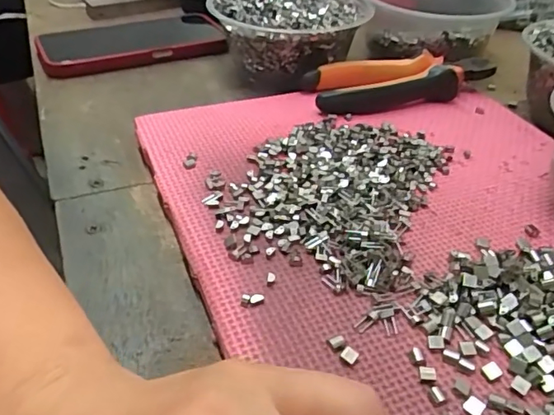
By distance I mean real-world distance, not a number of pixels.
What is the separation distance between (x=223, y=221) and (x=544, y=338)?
0.16m

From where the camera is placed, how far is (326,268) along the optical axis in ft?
0.89

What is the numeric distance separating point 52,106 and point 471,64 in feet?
1.09

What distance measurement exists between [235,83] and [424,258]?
0.825ft

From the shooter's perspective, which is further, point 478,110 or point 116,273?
point 478,110

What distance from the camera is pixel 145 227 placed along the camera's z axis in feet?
1.04

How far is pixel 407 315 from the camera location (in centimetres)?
24.8

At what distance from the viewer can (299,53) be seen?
1.420ft

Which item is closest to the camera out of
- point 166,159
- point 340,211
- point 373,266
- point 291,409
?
point 291,409

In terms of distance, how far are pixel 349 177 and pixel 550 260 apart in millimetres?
116

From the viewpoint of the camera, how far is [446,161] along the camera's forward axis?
35.4 centimetres

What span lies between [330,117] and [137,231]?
0.16 metres

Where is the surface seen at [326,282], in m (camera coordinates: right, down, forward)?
(0.024, 0.036, 0.264)

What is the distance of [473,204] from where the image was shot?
12.61 inches

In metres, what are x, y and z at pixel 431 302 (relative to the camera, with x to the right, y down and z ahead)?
(0.071, 0.044, 0.251)

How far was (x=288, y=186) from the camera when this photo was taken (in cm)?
32.1

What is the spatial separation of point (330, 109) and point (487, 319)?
19.9 cm

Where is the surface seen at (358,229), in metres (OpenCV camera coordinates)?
(0.043, 0.012, 0.287)

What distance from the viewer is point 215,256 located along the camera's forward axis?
27.7cm

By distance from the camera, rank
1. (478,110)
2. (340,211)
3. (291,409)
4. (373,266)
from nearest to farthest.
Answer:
(291,409), (373,266), (340,211), (478,110)

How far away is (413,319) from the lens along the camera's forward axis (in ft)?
0.81

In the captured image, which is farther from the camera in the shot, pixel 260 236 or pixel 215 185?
pixel 215 185
